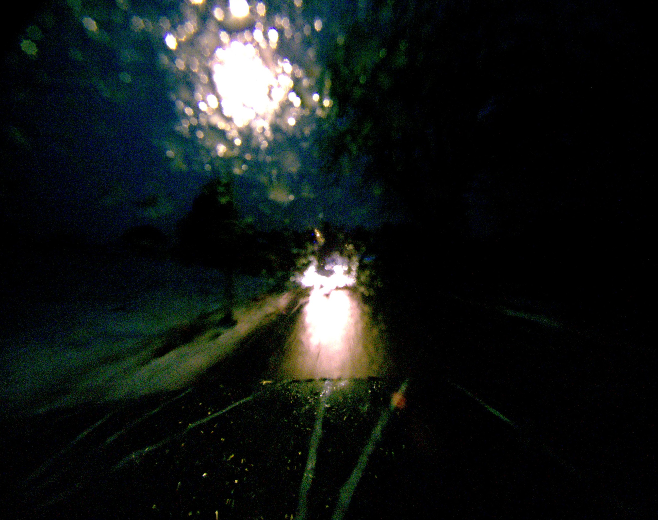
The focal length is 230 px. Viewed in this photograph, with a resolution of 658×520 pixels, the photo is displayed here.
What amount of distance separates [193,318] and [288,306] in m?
3.36

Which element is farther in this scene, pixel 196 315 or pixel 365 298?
pixel 365 298

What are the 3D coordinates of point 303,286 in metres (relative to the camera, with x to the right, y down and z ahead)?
(-1.77, 1.58, 15.09)

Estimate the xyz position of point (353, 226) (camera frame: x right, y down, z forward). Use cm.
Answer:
(555, -859, 5471)

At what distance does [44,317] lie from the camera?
24.7 feet

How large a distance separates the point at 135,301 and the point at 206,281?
26.5 ft

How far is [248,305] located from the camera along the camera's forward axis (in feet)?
32.6

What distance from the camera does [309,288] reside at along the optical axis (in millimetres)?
14836

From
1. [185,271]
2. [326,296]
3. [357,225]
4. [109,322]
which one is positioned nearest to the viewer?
[109,322]

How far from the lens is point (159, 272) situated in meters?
23.0

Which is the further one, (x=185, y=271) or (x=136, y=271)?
(x=185, y=271)

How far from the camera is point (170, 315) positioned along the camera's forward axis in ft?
28.7

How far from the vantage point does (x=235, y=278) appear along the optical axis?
2229cm

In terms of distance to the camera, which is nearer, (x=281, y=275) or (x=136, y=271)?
(x=136, y=271)

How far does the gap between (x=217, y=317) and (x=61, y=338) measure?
3.66 m

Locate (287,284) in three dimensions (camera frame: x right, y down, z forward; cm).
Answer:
(-315, 161, 1704)

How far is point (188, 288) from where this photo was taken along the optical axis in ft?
49.5

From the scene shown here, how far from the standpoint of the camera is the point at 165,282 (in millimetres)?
16820

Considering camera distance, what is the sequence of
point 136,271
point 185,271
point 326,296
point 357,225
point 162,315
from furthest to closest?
point 357,225 → point 185,271 → point 136,271 → point 326,296 → point 162,315

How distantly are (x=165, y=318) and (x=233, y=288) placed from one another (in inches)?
308

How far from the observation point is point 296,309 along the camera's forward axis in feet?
27.5

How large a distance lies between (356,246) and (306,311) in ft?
157

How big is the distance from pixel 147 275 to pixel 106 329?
1602 centimetres
